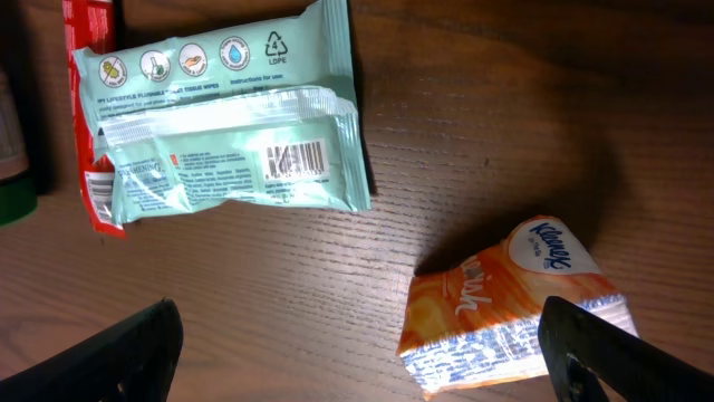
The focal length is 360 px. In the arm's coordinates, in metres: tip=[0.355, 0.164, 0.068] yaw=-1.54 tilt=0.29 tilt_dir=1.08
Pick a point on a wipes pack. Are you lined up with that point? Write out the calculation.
Wipes pack: pixel (263, 146)
Spot straight below the gripper: (397, 228)
Gap right in the image: about -0.054 m
Gap up in the image: about 0.039 m
Image right, in the arm's axes = (cos(yaw), sin(yaw)) = (cos(-1.54), sin(-1.54)) = (0.031, -1.000)
Image up, in the arm's axes = (-sin(yaw), cos(yaw)) = (1.000, 0.031)
Move = gap right * image right + gap up * image up = -0.054 * (0.031, -1.000) + 0.039 * (1.000, 0.031) = (0.037, 0.055) m
Goal = tip + move = (0.355, 0.164) + (0.037, 0.055) = (0.392, 0.219) m
Length of the move = sqrt(0.037^2 + 0.055^2) = 0.066 m
Lined up (within 0.02 m)? 0.066 >= 0.02, so no
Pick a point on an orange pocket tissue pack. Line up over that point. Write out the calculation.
Orange pocket tissue pack: pixel (470, 347)
Spot straight below the gripper: (397, 228)
Gap right in the image: about 0.032 m
Gap up in the image: about -0.020 m
Image right, in the arm's axes = (cos(yaw), sin(yaw)) = (cos(-1.54), sin(-1.54)) = (0.031, -1.000)
Image up, in the arm's axes = (-sin(yaw), cos(yaw)) = (1.000, 0.031)
Move = gap right * image right + gap up * image up = 0.032 * (0.031, -1.000) + (-0.020) * (1.000, 0.031) = (-0.019, -0.033) m
Goal = tip + move = (0.355, 0.164) + (-0.019, -0.033) = (0.336, 0.131) m
Length of the move = sqrt((-0.019)^2 + (-0.033)^2) = 0.038 m
Lined up already (within 0.02 m)? 0.038 >= 0.02, so no
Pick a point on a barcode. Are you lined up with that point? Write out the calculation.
Barcode: pixel (100, 180)
Spot straight below the gripper: (397, 228)
Gap right in the image: about -0.153 m
Gap up in the image: about 0.017 m
Image right, in the arm's axes = (cos(yaw), sin(yaw)) = (cos(-1.54), sin(-1.54)) = (0.031, -1.000)
Image up, in the arm's axes = (-sin(yaw), cos(yaw)) = (1.000, 0.031)
Move = gap right * image right + gap up * image up = -0.153 * (0.031, -1.000) + 0.017 * (1.000, 0.031) = (0.012, 0.154) m
Goal = tip + move = (0.355, 0.164) + (0.012, 0.154) = (0.367, 0.318) m
Length of the move = sqrt(0.012^2 + 0.154^2) = 0.154 m
Lined up (within 0.02 m)? 0.154 >= 0.02, so no
